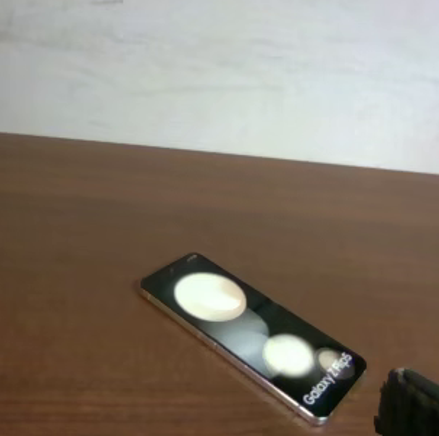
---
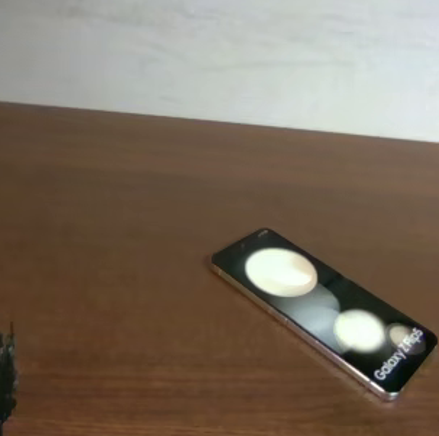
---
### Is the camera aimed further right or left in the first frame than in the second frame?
right

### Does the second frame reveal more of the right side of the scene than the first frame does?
no

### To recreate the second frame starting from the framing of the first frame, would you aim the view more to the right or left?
left

